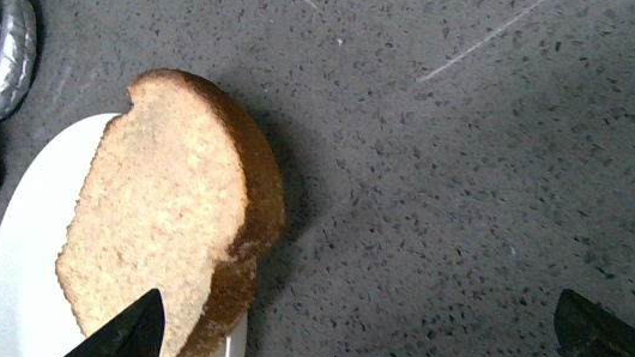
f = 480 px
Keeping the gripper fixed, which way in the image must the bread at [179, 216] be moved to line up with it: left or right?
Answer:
Right
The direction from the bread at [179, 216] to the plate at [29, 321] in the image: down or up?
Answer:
Down
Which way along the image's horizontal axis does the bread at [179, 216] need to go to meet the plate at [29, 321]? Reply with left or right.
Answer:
Left
